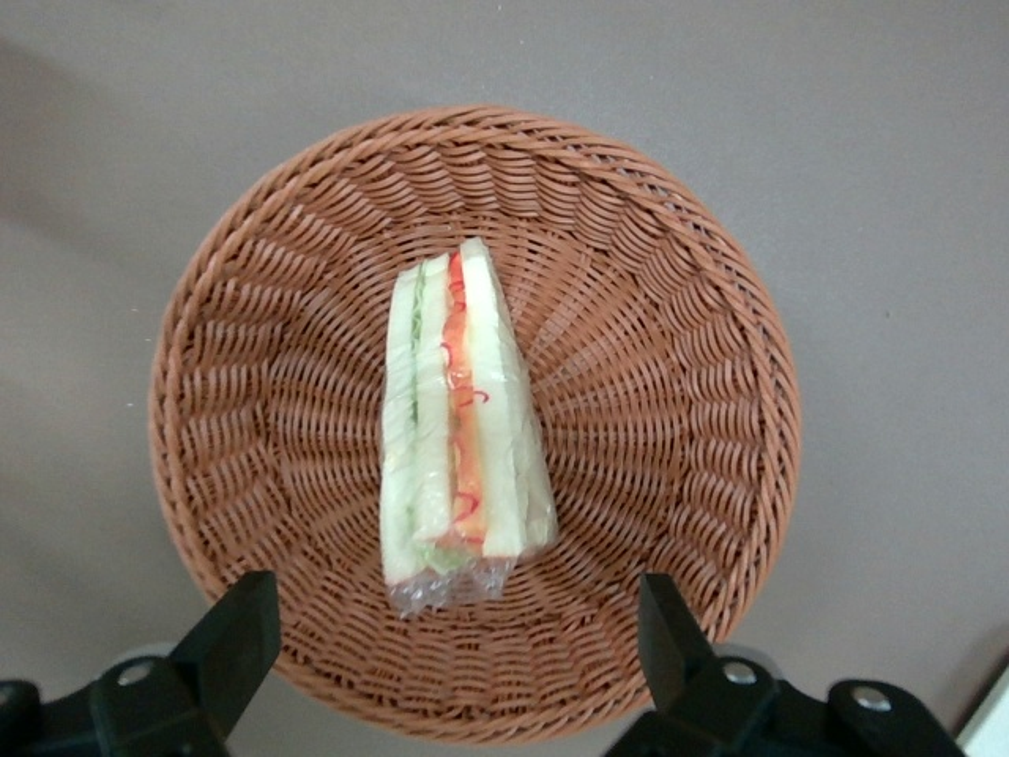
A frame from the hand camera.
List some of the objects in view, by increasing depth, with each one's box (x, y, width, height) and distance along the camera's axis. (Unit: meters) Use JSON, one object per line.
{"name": "wrapped sandwich", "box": [380, 238, 177, 377], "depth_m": 0.209}
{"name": "brown wicker basket", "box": [150, 107, 649, 636], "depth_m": 0.304}

